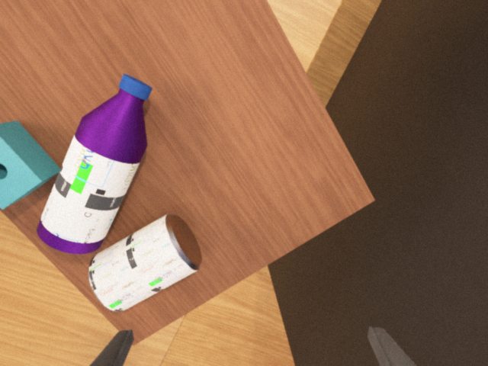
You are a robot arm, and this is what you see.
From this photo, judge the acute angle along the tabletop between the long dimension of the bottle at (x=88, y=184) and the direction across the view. 61°
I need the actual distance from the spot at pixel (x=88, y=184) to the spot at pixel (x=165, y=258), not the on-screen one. 10.8 cm
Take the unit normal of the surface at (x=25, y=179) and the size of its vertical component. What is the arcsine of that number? 90°
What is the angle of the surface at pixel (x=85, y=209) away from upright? 74°
